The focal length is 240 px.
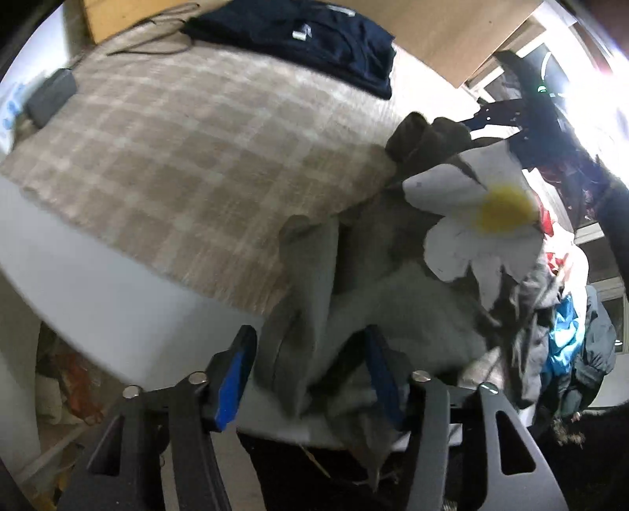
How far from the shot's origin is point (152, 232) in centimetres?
14.4

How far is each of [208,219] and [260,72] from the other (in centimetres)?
15.9

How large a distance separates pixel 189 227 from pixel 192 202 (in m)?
0.019

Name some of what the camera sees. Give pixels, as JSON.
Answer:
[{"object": "grey garment", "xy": [393, 315]}]

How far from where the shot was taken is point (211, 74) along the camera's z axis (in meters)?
0.162

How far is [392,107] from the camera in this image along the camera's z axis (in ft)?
0.759

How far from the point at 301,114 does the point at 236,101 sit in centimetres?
5.9

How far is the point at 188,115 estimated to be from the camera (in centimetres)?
15.4

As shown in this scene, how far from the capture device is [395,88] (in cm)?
24.8

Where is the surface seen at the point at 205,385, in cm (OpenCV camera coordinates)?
(-3.5, 4.1, 6.8)

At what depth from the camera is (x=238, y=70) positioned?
6.72 inches

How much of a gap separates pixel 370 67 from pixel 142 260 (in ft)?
1.040

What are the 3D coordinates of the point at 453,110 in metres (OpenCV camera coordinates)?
(0.251, -0.269, 0.306)

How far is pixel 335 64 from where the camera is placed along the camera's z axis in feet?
0.683

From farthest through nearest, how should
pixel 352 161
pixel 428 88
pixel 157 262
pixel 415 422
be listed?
pixel 428 88 → pixel 352 161 → pixel 157 262 → pixel 415 422

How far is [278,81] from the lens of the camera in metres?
0.182

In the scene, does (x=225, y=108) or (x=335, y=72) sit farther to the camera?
(x=335, y=72)

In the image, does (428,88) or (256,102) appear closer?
(256,102)
